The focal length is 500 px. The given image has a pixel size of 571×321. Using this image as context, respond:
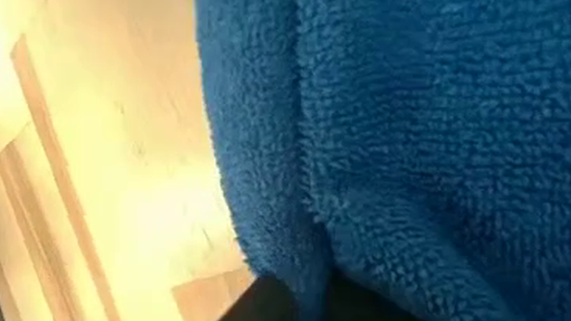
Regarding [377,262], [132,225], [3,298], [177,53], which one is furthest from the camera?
[3,298]

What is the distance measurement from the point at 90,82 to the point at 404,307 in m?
0.119

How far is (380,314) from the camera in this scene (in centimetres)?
8.1

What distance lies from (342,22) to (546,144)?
3.7 cm

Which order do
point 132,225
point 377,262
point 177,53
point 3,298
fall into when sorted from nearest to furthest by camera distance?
1. point 377,262
2. point 177,53
3. point 132,225
4. point 3,298

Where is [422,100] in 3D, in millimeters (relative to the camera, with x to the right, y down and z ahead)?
(22, -10, 86)

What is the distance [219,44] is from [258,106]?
0.014m

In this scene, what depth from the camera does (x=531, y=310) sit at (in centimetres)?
8.1

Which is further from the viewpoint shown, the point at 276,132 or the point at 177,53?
the point at 177,53

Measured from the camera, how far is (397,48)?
0.282 feet

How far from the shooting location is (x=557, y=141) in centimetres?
7.7

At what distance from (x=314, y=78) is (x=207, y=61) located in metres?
0.023

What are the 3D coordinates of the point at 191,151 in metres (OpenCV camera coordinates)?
(-0.025, -0.002, 0.135)

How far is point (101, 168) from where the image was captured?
0.531 ft

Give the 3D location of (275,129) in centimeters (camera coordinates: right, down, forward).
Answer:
(-0.2, -0.5, 9.1)

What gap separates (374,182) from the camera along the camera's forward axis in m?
0.089

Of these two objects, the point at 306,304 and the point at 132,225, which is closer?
the point at 306,304

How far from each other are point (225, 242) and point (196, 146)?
0.087ft

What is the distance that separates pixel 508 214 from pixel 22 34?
6.56 inches

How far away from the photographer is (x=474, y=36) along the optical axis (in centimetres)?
8.1

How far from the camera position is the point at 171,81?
0.443 ft

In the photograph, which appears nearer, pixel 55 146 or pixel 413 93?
pixel 413 93

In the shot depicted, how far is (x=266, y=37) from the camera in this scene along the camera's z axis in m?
0.089
